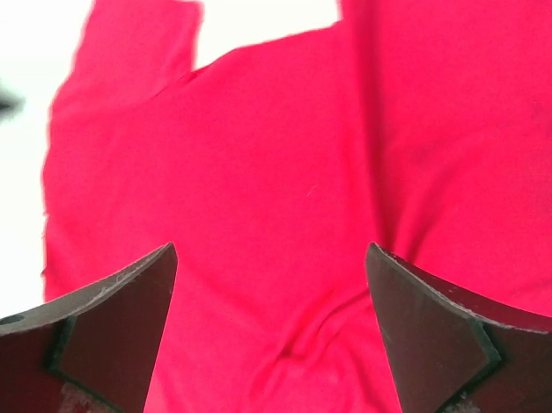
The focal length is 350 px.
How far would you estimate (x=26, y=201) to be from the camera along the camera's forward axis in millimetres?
439

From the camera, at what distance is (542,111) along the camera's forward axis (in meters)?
0.221

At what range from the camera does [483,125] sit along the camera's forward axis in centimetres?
23.5

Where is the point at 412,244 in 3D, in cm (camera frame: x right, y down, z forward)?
(10.1, 2.8, 25.5)

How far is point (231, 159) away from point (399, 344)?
0.777ft

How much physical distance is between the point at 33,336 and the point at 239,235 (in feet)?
0.830

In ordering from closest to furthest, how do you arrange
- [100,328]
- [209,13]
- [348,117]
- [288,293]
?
1. [100,328]
2. [348,117]
3. [288,293]
4. [209,13]

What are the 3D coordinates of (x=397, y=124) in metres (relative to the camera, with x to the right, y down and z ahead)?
(0.091, -0.062, 0.257)

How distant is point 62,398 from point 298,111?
257 mm

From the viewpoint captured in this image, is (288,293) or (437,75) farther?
(288,293)

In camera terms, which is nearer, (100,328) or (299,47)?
(100,328)

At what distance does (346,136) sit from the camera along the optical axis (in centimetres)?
27.3

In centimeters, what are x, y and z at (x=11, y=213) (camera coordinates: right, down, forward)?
(-35.4, 0.9, 45.3)

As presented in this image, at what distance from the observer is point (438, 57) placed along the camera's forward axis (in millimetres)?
245

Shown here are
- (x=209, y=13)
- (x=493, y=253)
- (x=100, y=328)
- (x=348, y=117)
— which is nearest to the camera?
(x=100, y=328)

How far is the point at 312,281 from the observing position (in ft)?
0.938

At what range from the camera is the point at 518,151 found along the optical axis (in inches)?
8.93

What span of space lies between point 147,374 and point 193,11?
12.85 inches

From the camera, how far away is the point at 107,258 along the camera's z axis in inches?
14.95

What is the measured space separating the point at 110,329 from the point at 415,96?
9.70 inches

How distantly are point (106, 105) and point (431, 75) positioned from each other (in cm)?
32.6

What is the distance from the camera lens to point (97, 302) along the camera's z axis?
0.086 meters

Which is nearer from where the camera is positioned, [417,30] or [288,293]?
[417,30]
